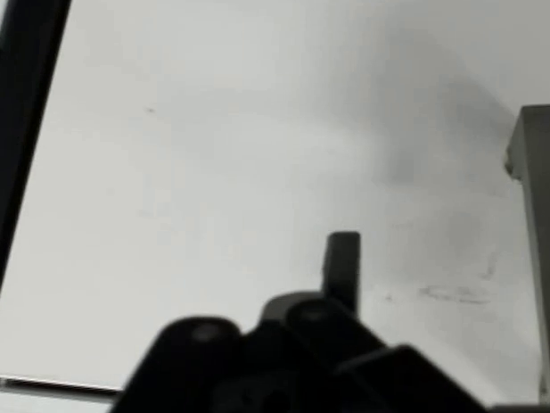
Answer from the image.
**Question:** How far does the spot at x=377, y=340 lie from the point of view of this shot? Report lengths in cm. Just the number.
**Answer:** 10.8

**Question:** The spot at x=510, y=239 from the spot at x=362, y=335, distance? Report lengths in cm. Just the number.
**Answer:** 9.9

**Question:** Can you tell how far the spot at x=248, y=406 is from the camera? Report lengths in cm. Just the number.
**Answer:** 11.6

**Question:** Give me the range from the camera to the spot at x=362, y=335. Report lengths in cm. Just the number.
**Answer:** 11.2

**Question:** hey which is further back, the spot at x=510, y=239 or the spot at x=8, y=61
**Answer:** spot at x=8, y=61

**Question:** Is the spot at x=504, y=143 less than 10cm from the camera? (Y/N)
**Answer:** N

